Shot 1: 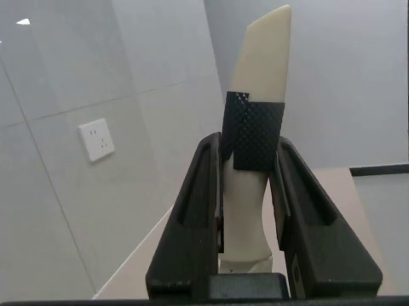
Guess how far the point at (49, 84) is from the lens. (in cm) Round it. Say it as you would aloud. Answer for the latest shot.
fifty-two centimetres

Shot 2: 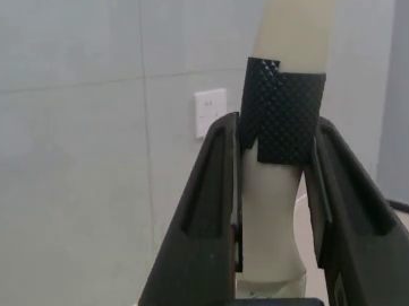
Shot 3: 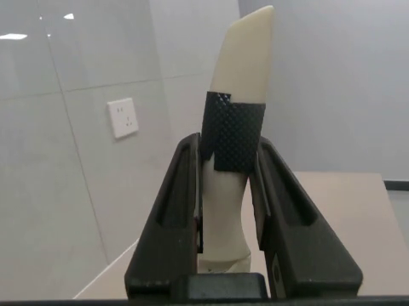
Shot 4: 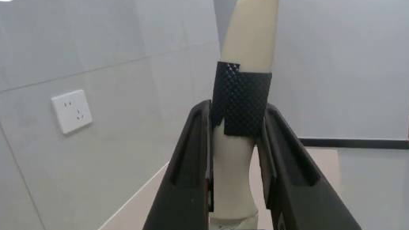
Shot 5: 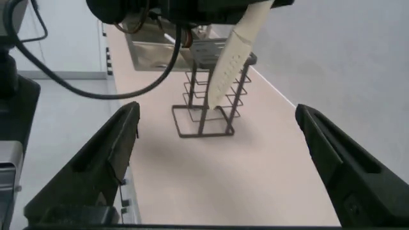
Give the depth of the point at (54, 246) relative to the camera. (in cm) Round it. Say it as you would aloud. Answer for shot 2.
fifty-one centimetres

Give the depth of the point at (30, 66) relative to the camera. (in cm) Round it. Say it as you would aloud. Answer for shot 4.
forty-nine centimetres

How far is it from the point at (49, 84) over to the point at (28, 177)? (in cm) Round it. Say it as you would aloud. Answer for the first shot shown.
seventeen centimetres

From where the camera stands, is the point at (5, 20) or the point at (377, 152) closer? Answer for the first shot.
the point at (5, 20)

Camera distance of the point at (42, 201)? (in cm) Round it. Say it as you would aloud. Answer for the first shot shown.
fifty centimetres

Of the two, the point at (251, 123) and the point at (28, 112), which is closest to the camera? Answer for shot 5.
the point at (28, 112)

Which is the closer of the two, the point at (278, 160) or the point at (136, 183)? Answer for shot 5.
the point at (136, 183)

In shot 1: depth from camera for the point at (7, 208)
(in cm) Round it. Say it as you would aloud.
forty-four centimetres

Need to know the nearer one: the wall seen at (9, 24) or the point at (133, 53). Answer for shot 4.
the wall seen at (9, 24)

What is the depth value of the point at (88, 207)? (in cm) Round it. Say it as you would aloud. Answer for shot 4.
sixty-four centimetres

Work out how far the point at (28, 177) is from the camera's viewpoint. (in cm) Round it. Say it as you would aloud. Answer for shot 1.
forty-eight centimetres

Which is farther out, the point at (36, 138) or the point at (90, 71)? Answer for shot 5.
the point at (90, 71)

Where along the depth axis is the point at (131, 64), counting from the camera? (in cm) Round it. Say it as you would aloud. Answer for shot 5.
seventy-one centimetres

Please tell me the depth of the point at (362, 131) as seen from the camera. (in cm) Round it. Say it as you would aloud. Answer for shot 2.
one hundred twenty-three centimetres

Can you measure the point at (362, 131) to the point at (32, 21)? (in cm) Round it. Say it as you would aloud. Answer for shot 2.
one hundred nine centimetres

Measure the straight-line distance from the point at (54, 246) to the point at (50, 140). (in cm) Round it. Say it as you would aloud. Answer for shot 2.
fourteen centimetres

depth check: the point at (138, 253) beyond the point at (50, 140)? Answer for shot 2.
yes

